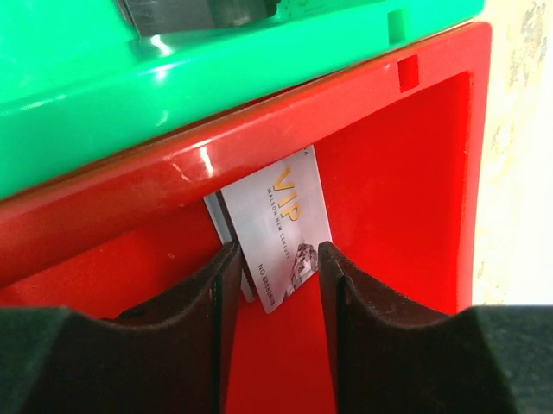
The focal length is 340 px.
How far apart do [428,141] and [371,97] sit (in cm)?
4.5

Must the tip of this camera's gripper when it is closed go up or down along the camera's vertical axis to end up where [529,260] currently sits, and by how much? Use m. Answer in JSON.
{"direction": "down", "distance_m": 0.040}

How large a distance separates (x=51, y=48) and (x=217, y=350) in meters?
0.10

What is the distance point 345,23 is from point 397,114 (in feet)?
0.17

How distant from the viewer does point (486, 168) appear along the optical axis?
0.896 ft

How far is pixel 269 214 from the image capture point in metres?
0.15

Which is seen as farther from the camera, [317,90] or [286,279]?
[286,279]

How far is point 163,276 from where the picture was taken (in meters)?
0.14

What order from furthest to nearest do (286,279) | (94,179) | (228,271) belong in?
(286,279), (228,271), (94,179)

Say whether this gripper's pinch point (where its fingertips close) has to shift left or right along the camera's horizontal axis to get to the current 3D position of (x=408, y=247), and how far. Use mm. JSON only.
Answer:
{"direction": "right", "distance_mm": 52}

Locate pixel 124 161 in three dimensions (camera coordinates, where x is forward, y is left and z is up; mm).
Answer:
(48, 23, 7)

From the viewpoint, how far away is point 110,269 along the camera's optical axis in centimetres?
12.6

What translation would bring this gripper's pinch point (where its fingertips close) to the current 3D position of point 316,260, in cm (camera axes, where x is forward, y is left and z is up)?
(3.0, -1.9, -1.0)

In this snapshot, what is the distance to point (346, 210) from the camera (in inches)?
6.30

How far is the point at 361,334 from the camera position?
6.9 centimetres

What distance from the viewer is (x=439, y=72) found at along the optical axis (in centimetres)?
8.0

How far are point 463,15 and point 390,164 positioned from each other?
5.1cm

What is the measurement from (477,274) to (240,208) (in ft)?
0.92

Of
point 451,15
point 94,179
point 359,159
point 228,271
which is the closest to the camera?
point 94,179

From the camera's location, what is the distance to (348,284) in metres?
0.09

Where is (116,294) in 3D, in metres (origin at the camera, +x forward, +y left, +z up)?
(0.130, 0.064, -0.032)

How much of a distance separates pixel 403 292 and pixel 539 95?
257 millimetres

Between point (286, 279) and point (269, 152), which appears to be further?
point (286, 279)

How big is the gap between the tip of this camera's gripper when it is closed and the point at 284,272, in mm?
22

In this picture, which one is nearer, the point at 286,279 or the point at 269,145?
the point at 269,145

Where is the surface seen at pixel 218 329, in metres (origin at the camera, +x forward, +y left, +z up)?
(0.093, 0.018, -0.033)

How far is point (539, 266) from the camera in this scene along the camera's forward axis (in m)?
0.38
